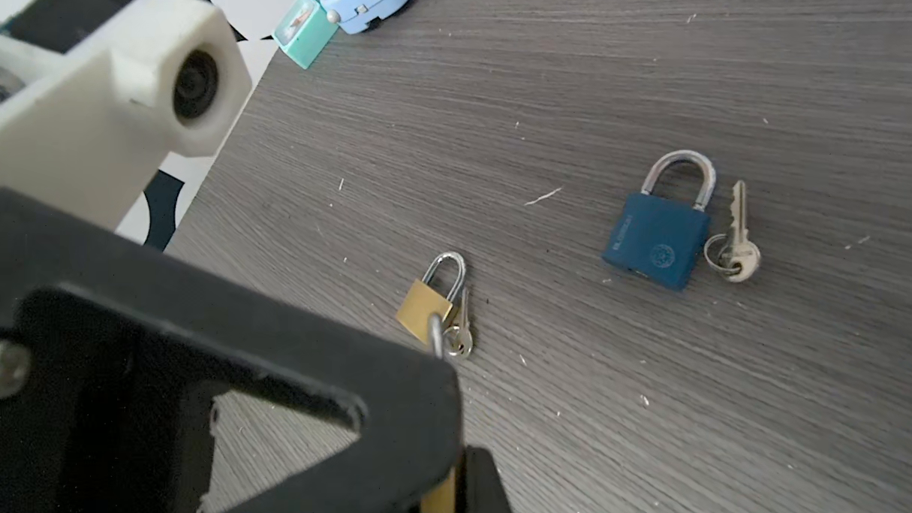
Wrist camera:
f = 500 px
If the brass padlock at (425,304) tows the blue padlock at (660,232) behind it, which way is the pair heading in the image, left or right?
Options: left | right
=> left
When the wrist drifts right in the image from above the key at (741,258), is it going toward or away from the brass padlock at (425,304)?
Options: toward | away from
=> away from
